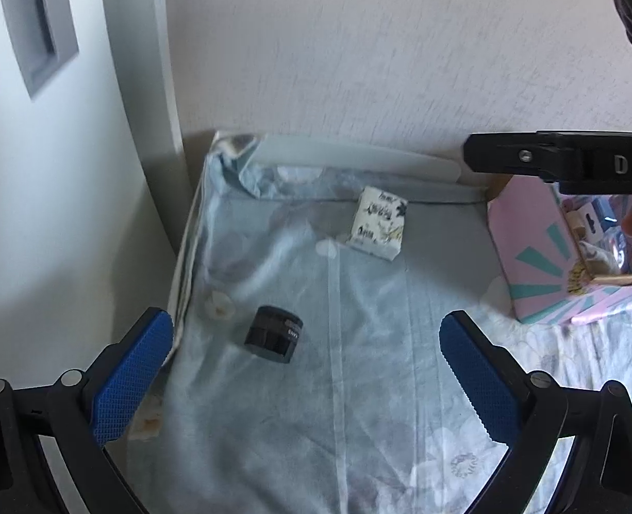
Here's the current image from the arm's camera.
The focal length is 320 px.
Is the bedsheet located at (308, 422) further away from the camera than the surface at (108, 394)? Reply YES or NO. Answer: YES
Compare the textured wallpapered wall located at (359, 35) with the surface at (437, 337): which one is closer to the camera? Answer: the textured wallpapered wall located at (359, 35)
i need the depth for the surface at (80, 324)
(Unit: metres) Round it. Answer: 0.18 m
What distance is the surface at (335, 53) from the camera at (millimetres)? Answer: 223 mm
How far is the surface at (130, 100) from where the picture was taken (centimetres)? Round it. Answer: 21 cm
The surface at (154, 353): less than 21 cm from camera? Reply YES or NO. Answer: YES
